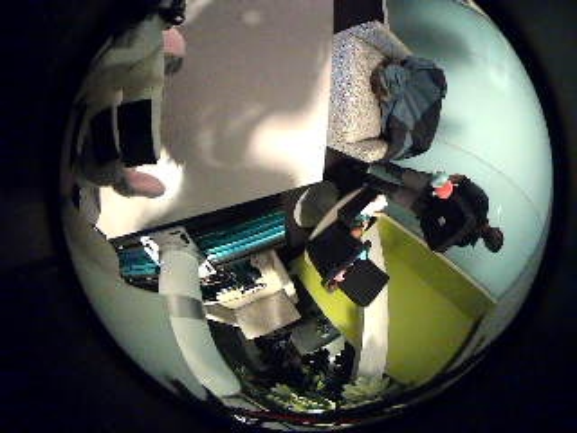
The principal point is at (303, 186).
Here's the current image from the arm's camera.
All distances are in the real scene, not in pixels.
distance between the point at 228,174 and the point at 327,139: 86.9 cm
the point at 327,139 depth estimate: 95.9 cm
the point at 278,199 observed depth: 32.5 cm
real distance the point at 184,170 to the point at 265,114: 14.6 cm
the point at 228,174 camera range: 19.5 cm
the point at 265,114 camera depth: 18.7 cm
camera-to-point at 323,253 distance: 82.1 cm
camera depth of the point at 184,170: 15.3 cm
